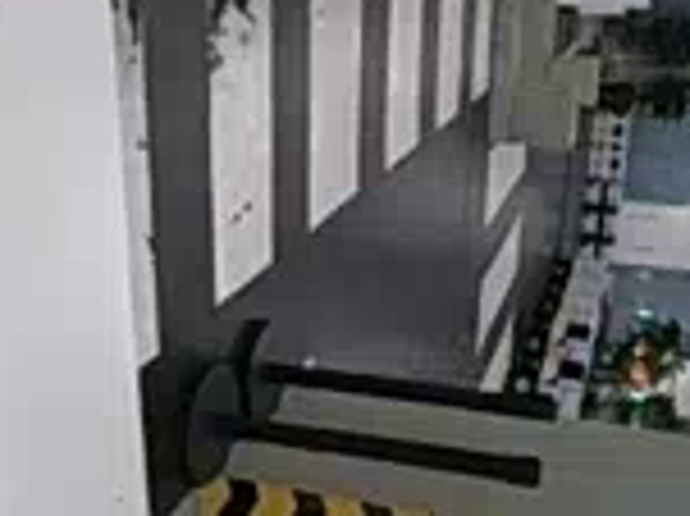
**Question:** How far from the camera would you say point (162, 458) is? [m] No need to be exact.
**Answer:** About 2.44 m.

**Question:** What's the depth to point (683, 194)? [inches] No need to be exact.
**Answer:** About 549 in.

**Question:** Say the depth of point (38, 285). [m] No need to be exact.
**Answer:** About 0.54 m.

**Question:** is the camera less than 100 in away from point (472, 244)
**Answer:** No.

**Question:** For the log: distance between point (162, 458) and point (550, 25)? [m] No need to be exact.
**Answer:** About 5.80 m.

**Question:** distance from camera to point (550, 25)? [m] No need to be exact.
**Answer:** About 7.42 m.

